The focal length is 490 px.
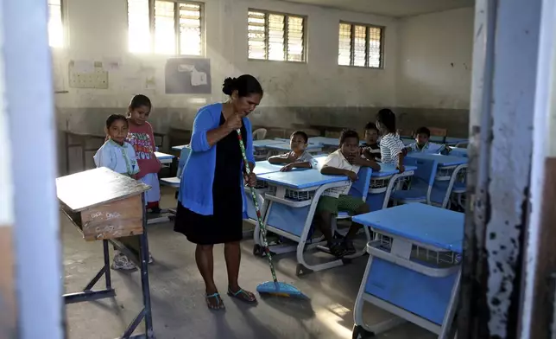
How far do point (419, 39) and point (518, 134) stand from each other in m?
9.15

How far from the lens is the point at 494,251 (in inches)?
49.3

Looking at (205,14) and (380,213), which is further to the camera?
(205,14)

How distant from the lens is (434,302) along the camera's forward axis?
2047 mm

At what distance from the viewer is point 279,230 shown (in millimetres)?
3629

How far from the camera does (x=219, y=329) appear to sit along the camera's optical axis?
2.57 metres

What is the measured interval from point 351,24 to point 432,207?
25.1 ft

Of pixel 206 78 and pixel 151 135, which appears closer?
pixel 151 135

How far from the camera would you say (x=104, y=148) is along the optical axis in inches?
129

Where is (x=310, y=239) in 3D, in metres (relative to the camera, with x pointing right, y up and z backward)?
(0.25, -0.54, -3.79)

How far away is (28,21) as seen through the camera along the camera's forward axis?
2.37ft

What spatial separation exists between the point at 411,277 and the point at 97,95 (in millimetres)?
5685

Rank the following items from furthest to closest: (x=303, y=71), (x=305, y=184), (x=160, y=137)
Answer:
(x=303, y=71), (x=160, y=137), (x=305, y=184)

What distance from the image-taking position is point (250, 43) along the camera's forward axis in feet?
26.7

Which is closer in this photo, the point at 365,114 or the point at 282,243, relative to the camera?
the point at 282,243

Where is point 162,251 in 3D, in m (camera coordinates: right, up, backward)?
(-0.92, -0.65, -3.88)

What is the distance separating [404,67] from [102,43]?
6065mm

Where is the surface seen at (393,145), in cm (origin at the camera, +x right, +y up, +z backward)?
(100, 21, -422)

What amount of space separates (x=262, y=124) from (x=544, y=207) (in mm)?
7244

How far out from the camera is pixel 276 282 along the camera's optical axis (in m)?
2.96

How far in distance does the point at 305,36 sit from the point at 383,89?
2.23 meters

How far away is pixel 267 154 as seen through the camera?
6.08 meters

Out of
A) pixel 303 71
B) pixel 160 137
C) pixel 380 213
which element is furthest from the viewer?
pixel 303 71
